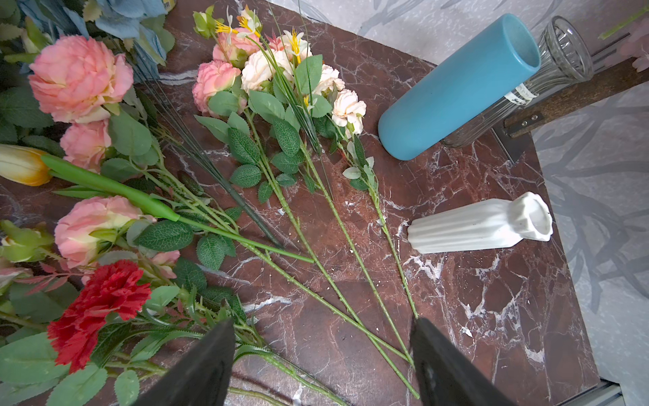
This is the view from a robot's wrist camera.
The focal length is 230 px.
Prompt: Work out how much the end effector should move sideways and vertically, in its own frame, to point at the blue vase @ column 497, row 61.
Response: 19.6 cm right, 10.5 cm up

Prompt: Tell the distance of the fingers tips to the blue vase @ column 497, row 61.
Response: Approx. 32.2 cm

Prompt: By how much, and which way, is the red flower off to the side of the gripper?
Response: 15.9 cm left

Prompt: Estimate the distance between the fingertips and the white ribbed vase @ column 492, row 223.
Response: Approx. 27.6 cm

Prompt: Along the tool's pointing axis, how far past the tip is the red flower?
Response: Approx. 6.1 cm

